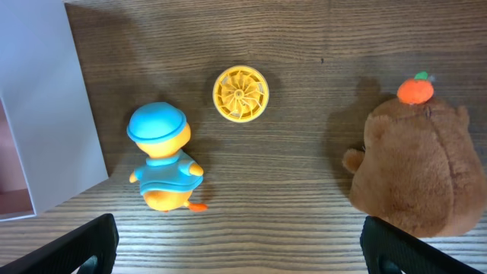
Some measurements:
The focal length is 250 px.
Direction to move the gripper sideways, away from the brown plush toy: left.
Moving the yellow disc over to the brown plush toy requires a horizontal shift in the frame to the right.
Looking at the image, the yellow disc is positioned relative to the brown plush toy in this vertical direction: up.
